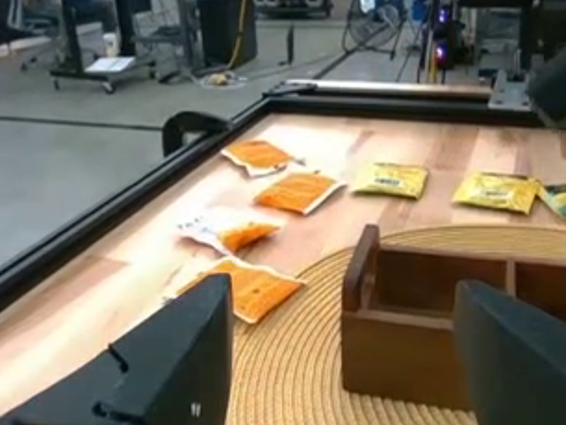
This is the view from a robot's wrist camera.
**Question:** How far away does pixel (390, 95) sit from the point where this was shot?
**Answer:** 0.764 m, roughly.

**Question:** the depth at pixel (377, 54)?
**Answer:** Pixel (377, 54) sits about 4.076 m away.

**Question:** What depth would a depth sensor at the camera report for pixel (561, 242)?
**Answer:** It's roughly 0.441 m from the lens.

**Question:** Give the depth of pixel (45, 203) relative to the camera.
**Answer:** 2.517 m.

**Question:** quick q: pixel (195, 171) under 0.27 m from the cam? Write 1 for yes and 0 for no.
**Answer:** 0

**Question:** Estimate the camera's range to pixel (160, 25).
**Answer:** 4.490 m.

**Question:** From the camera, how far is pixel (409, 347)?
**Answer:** Pixel (409, 347) sits about 0.294 m away.

